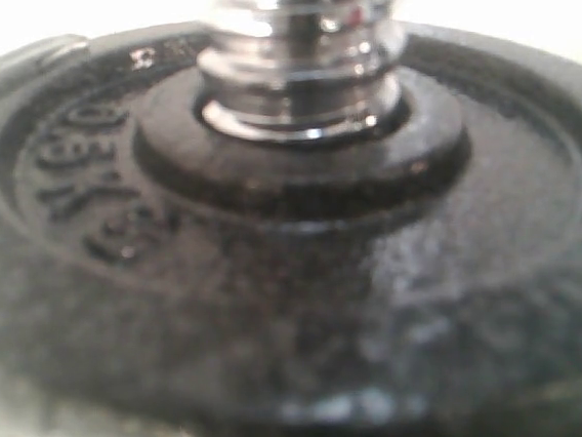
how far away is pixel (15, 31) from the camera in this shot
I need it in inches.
About 9.1 in.
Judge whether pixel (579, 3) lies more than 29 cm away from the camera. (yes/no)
no
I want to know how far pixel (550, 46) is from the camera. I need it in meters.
It's about 0.194 m away.
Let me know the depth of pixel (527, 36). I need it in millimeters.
Somewhere near 196 mm.
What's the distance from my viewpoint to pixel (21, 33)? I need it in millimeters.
Pixel (21, 33) sits about 231 mm away.
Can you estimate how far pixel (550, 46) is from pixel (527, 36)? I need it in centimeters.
That's roughly 1.0 cm.
